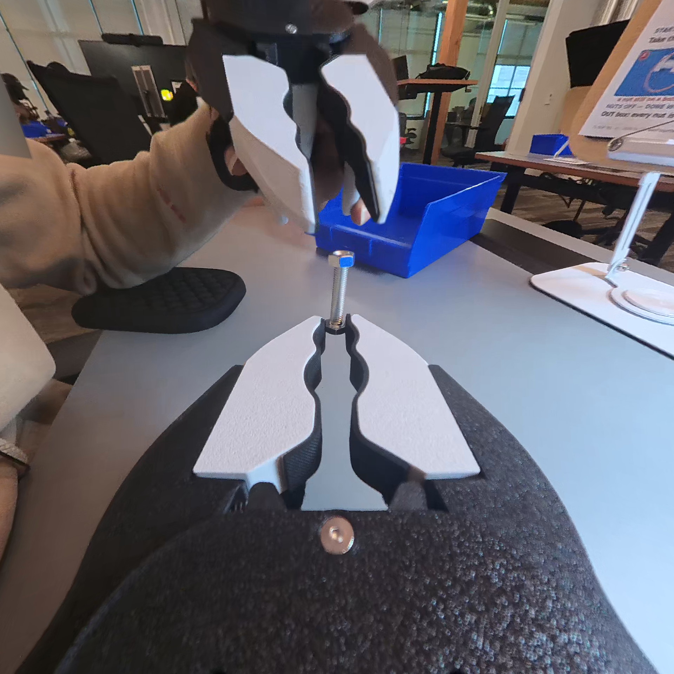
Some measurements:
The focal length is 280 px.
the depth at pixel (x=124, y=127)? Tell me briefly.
Roughly 0.992 metres.

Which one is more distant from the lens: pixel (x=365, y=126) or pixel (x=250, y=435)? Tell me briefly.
Farther: pixel (x=365, y=126)

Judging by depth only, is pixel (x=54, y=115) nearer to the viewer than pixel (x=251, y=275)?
No.

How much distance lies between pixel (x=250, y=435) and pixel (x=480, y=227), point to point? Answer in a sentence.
That's roughly 0.603 metres.

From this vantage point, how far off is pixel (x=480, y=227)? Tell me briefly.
Approximately 0.541 metres.

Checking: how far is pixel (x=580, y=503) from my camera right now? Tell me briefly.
Maybe 0.171 metres.

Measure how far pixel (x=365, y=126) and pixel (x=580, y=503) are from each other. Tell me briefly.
Best guess: 0.240 metres.

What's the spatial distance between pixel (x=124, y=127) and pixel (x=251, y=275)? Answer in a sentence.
That's roughly 1.061 metres.

